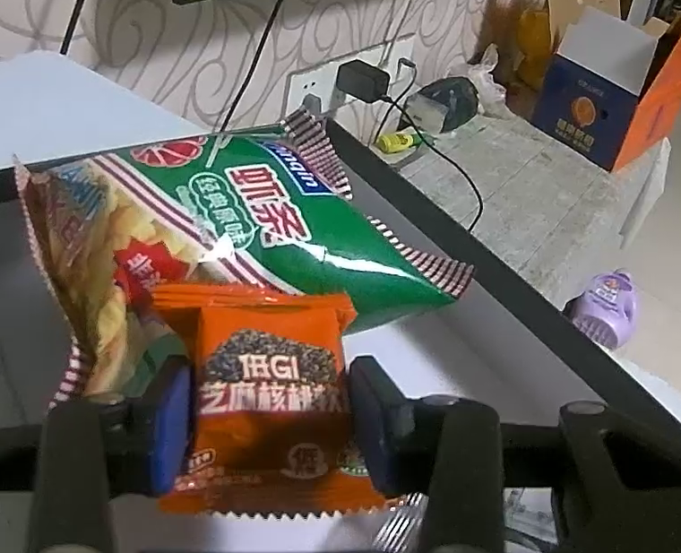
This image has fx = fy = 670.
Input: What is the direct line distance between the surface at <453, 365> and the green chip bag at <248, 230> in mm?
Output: 104 millimeters
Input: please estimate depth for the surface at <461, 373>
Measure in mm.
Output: 248 millimeters
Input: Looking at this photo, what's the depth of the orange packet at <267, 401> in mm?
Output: 135 millimeters
